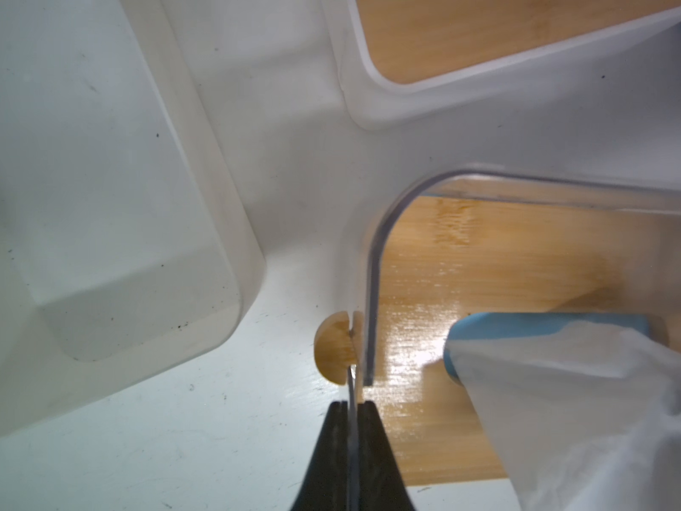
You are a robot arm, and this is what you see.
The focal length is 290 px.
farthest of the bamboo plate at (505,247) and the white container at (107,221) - the white container
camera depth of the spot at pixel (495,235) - 113 mm
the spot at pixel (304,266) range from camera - 175 mm
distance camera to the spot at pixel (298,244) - 173 mm
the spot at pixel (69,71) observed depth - 153 mm
